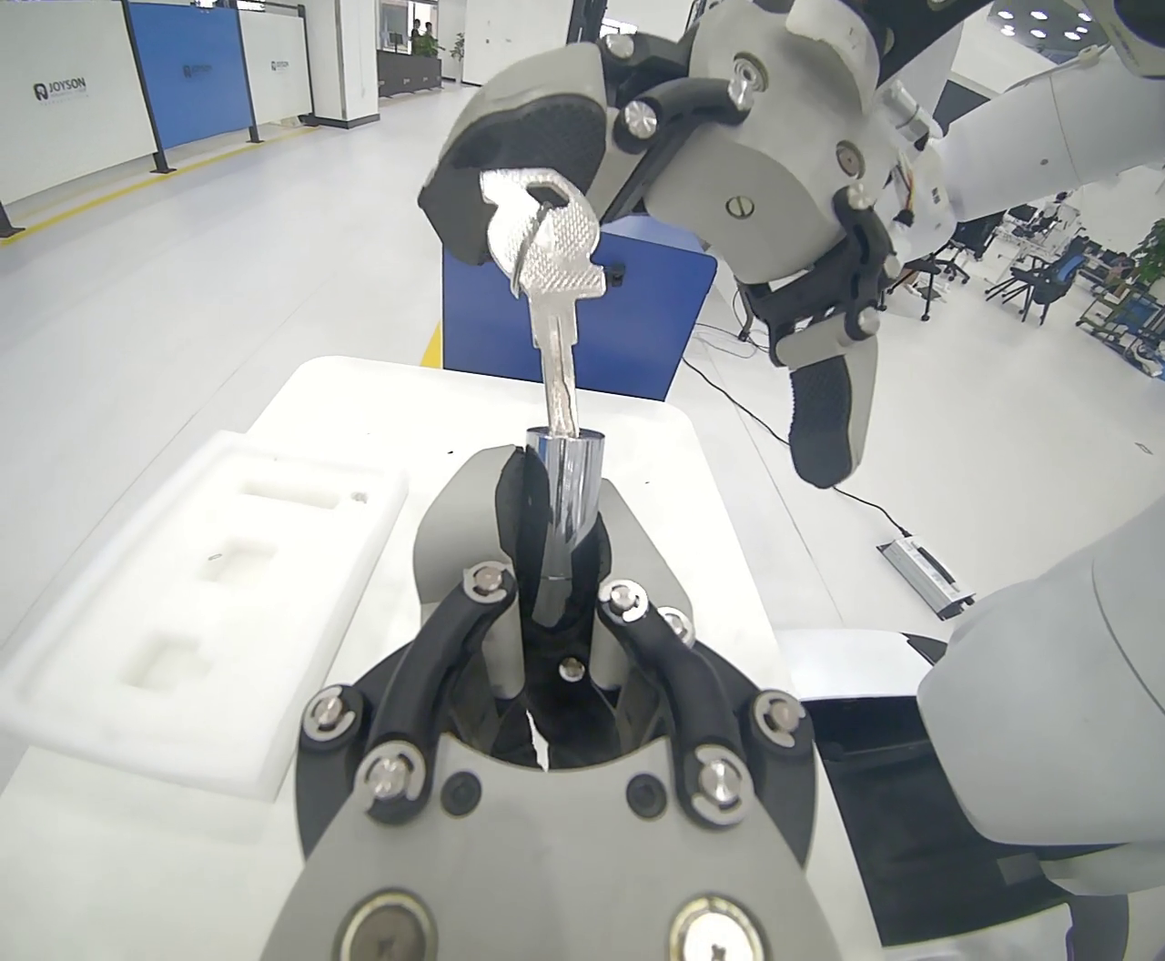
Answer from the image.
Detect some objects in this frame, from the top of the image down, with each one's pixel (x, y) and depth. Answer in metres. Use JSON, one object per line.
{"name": "green potted plant", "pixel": [426, 45], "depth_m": 5.564}
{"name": "blue partition panel", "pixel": [192, 63], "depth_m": 2.979}
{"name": "blue partition panel", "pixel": [633, 338], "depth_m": 0.713}
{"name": "silver power adapter", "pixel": [938, 587], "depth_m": 1.286}
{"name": "white foam tray", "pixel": [192, 651], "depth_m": 0.304}

